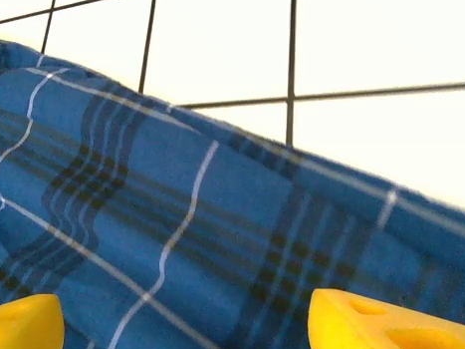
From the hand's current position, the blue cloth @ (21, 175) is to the left.
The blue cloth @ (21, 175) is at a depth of 25.8 centimeters.
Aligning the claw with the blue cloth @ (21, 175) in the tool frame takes 10.4 centimeters to the left and 4.7 centimeters down.
